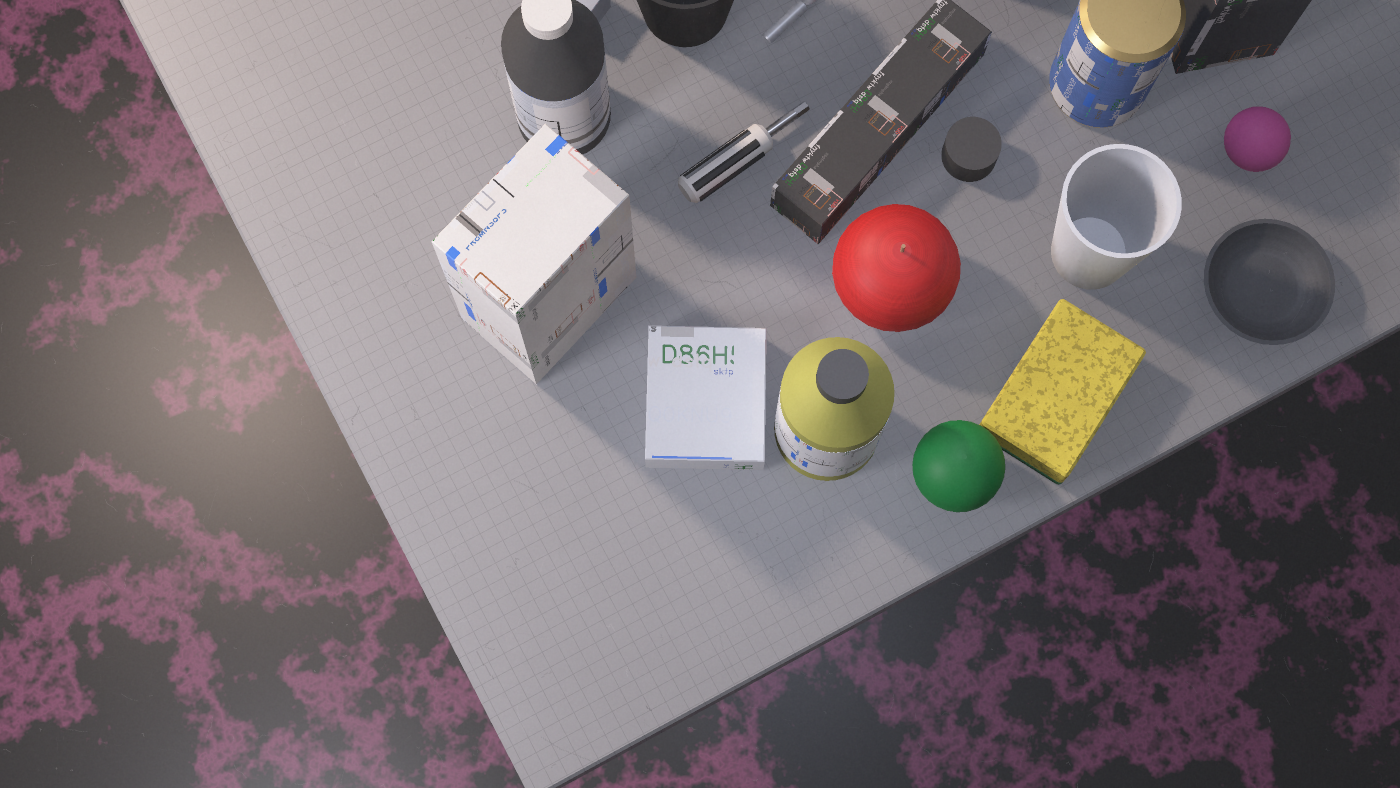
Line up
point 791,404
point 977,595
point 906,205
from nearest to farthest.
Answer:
point 791,404 < point 906,205 < point 977,595

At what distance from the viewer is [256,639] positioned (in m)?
2.152

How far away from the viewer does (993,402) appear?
1354mm

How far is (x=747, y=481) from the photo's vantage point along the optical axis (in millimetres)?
1370

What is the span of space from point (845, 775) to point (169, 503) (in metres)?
0.741

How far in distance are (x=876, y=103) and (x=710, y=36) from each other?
12.7cm

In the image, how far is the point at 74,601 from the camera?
216.0 centimetres

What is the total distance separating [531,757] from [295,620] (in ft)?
2.891

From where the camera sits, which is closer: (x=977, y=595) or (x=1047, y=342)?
(x=1047, y=342)

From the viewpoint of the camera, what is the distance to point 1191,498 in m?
2.189

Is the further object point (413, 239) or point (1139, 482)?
point (1139, 482)

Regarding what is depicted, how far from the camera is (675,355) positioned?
1.360 m

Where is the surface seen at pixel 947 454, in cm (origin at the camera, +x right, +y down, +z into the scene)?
(15.3, 3.7, 131.7)

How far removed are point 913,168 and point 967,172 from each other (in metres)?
0.039

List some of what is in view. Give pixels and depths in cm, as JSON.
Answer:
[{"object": "box", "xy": [879, 119], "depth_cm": 138.4}, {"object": "cup", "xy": [1113, 214], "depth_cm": 139.4}]

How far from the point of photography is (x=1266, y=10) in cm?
135.2

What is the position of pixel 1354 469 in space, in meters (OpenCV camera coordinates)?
(0.675, 0.078, 2.197)

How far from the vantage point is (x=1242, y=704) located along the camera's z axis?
84.30 inches
